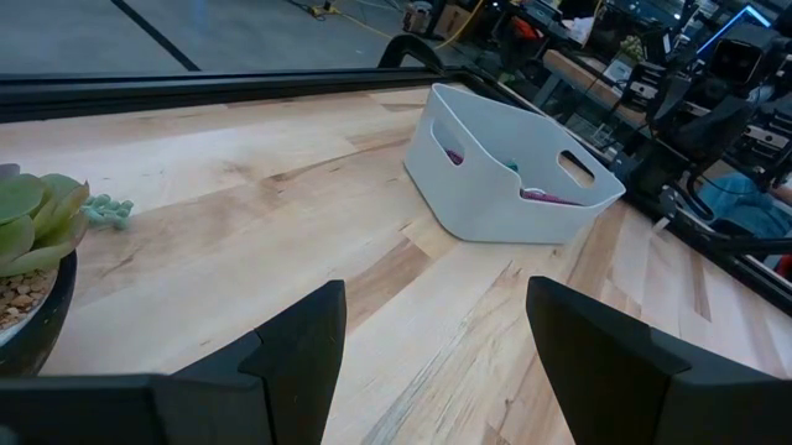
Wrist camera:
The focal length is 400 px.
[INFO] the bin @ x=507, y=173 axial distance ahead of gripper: 20.3 cm
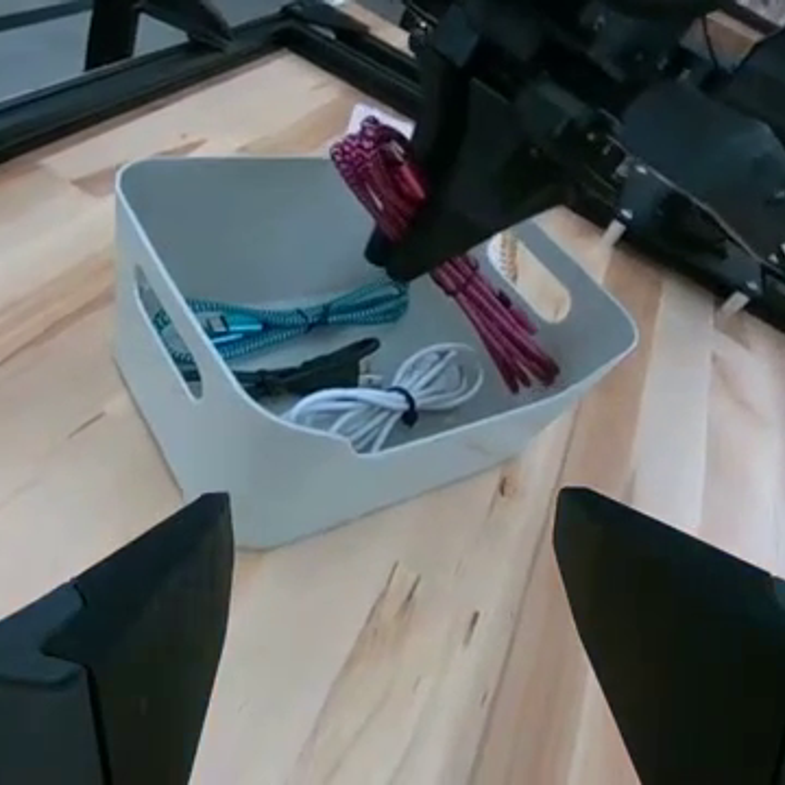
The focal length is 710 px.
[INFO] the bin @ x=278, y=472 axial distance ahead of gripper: 10.4 cm
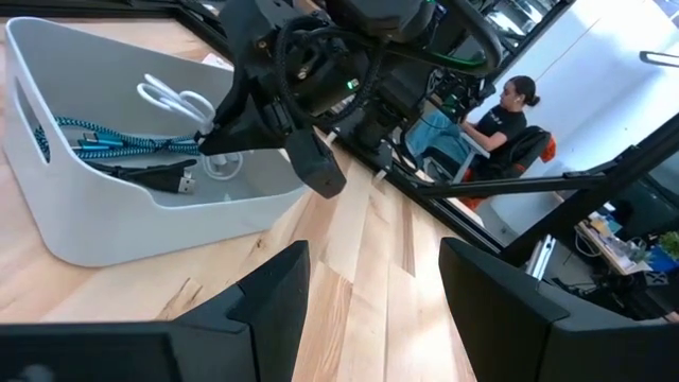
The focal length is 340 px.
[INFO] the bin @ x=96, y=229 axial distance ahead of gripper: 6.7 cm
